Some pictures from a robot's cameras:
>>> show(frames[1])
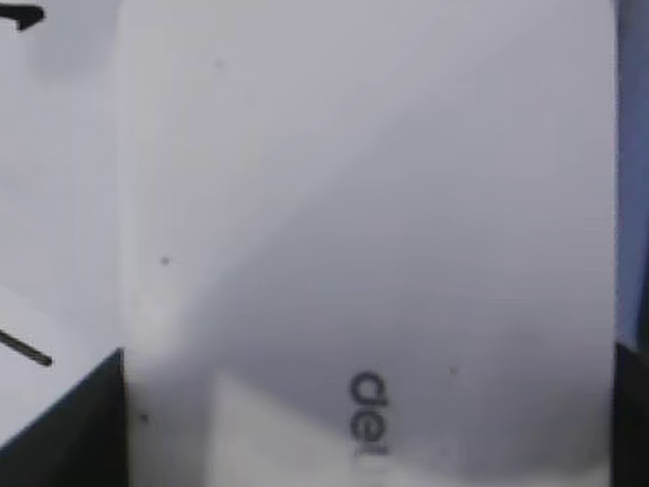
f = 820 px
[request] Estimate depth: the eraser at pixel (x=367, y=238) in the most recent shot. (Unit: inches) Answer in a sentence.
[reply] The depth of the eraser at pixel (x=367, y=238) in the most recent shot is 3.9 inches.
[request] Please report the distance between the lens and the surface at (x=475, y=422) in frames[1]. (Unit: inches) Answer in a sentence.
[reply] From the lens, the surface at (x=475, y=422) in frames[1] is about 3.9 inches away.
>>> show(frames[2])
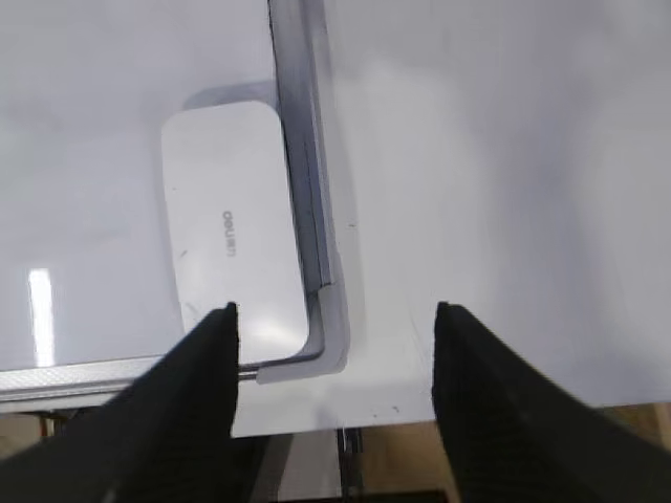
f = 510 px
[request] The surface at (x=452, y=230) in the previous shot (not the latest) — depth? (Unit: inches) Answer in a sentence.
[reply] Measured from the camera, the surface at (x=452, y=230) in the previous shot (not the latest) is 3.9 inches away.
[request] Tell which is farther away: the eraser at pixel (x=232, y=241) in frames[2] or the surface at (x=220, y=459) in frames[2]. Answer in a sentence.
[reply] Between the eraser at pixel (x=232, y=241) in frames[2] and the surface at (x=220, y=459) in frames[2], the greater distance from the camera belongs to the eraser at pixel (x=232, y=241) in frames[2].
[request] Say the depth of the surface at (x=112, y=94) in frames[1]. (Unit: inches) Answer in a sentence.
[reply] The camera sees the surface at (x=112, y=94) in frames[1] at a depth of 5.3 inches.
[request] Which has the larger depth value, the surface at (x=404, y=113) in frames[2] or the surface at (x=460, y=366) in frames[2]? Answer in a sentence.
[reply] Seen from the camera, of the surface at (x=404, y=113) in frames[2] and the surface at (x=460, y=366) in frames[2] the further one is the surface at (x=404, y=113) in frames[2].
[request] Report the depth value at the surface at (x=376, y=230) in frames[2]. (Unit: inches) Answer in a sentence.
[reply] Measured from the camera, the surface at (x=376, y=230) in frames[2] is 11.4 inches away.
